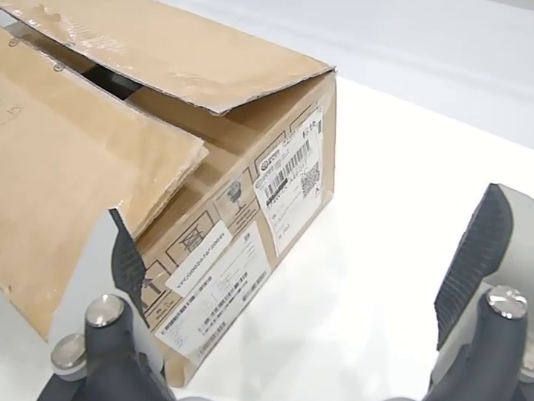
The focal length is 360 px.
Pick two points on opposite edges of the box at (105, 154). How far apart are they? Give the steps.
Physical span ≈ 23.7 cm
Endpoints: (1, 288), (210, 21)
Span in the image = √((210 − 1)² + (288 − 21)²) = 339 px
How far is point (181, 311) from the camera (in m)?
0.237
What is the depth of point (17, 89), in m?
0.248
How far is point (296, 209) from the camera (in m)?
0.322
